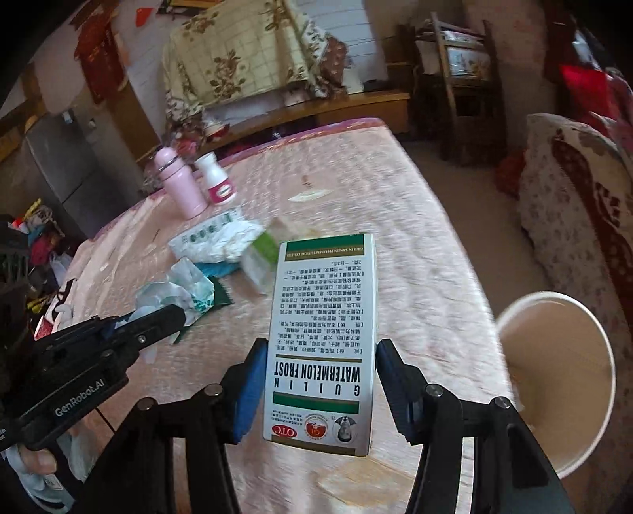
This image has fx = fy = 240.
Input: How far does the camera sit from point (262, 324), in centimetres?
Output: 24.3
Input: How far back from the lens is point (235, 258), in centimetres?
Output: 27.3
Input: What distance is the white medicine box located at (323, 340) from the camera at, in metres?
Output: 0.102
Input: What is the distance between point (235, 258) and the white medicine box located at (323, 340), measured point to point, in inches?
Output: 8.1
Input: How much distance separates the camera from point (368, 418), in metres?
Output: 0.085
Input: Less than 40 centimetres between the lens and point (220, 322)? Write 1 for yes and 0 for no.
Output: 1
